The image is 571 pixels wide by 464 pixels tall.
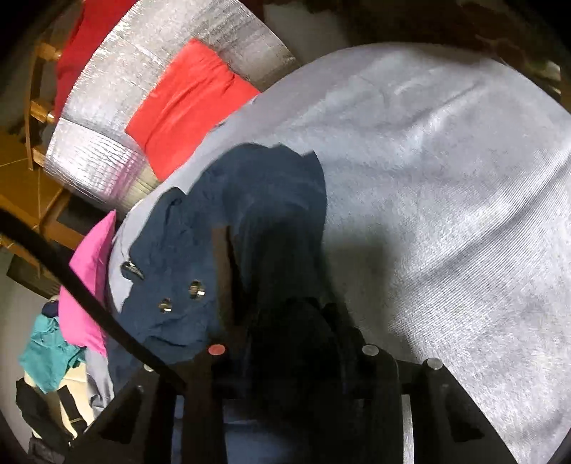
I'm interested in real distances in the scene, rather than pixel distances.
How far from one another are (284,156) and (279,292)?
9.7cm

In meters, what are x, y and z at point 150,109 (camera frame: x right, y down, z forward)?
(-0.436, -0.445, 0.481)

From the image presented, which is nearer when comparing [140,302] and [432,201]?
[432,201]

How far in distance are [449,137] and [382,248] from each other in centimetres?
9.6

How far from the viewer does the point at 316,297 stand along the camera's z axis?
11.2 centimetres

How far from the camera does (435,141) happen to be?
4.31 inches

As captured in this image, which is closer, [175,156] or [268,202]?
[268,202]

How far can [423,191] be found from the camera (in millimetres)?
103

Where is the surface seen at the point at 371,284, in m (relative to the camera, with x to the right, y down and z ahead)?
(0.044, 0.018, 0.109)

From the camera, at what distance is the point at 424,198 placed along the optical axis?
101mm

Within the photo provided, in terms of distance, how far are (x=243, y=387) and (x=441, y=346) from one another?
0.087 metres

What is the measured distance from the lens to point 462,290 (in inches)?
3.04

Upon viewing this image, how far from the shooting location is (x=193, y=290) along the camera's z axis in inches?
5.55

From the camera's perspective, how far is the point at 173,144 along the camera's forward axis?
49.8cm

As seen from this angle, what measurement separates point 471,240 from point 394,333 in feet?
0.196

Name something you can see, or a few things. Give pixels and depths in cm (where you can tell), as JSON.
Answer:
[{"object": "jacket", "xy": [178, 250]}, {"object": "grey sheet", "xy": [446, 200], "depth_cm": 9.3}]

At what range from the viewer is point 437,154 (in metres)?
0.106

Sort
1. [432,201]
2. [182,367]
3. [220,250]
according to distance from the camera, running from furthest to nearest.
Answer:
[220,250], [432,201], [182,367]
